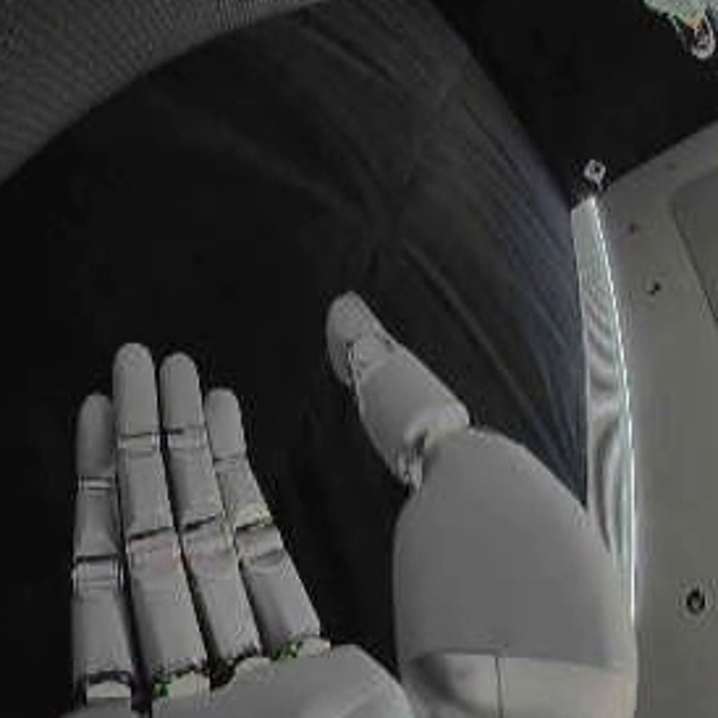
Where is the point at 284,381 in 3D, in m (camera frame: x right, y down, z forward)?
(-0.130, 0.030, 0.608)

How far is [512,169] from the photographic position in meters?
1.820

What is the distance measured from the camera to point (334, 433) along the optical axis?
62.9 cm

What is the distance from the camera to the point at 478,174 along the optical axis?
58.52 inches

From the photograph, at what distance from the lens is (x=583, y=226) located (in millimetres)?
2479

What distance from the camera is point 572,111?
2.181 m

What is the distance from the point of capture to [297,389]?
0.620 m

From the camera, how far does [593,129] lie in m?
2.203

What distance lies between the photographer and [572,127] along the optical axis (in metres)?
2.265

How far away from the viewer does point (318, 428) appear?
0.619 metres
